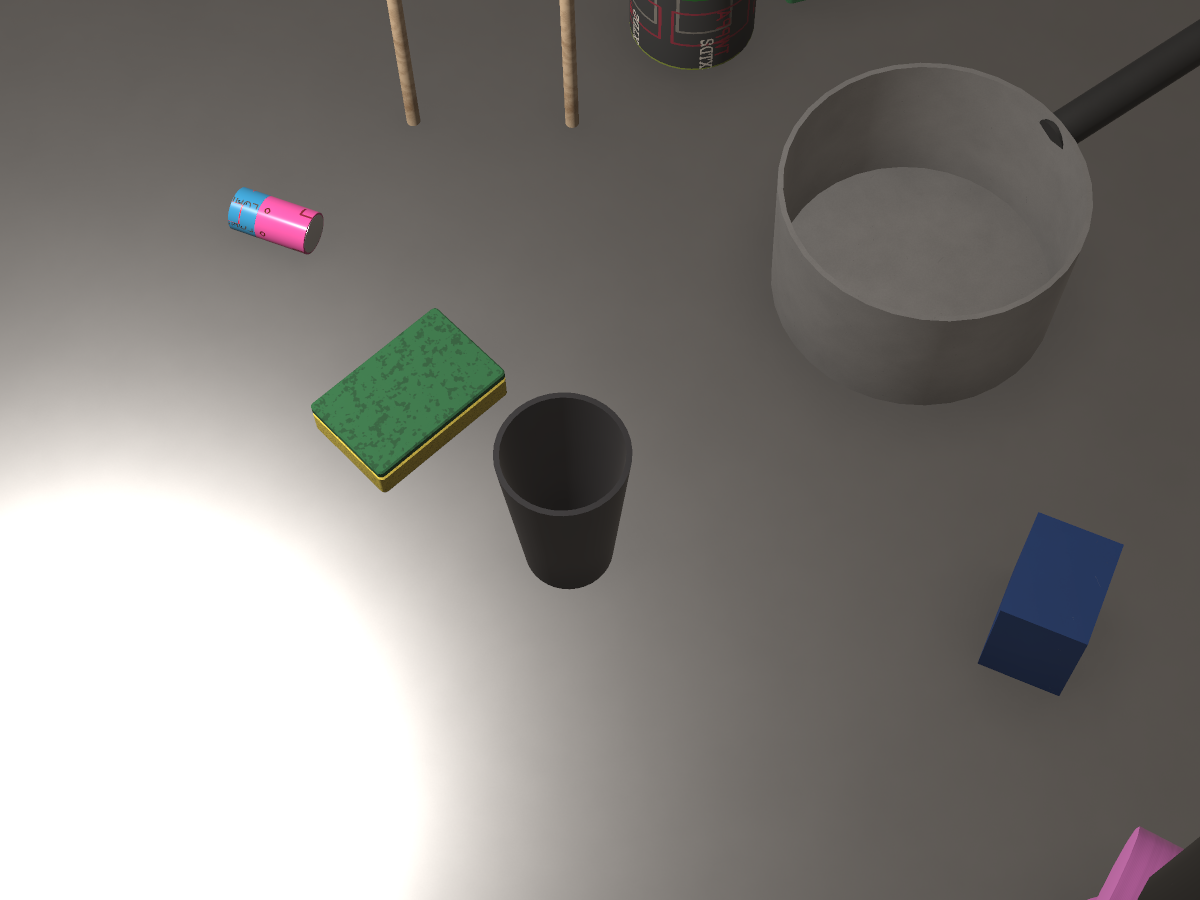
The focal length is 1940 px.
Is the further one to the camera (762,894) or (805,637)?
(805,637)

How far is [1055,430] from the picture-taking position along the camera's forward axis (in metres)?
1.085

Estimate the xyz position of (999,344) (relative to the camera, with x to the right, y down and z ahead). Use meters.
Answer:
(0.216, -0.057, 1.046)

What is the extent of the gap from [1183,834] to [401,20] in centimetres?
61.3

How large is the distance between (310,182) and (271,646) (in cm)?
30.1

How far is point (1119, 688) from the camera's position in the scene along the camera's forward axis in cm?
101.4

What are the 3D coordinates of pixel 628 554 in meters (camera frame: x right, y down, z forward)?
(0.016, 0.057, 1.054)

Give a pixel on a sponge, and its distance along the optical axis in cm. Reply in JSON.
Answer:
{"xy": [409, 399], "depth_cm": 107.1}

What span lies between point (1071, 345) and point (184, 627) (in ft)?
1.714

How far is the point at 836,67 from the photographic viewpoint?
1206 millimetres

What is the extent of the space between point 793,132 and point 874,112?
74mm

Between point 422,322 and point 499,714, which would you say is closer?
point 499,714

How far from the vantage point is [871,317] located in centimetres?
102.3

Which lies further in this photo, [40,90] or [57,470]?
[40,90]

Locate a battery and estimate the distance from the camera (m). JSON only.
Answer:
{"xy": [275, 220], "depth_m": 1.129}

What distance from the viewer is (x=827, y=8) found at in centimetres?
122.8

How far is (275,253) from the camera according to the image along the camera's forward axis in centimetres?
114.8

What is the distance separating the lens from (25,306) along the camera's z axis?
113.3cm

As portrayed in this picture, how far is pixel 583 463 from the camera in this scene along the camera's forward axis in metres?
1.019
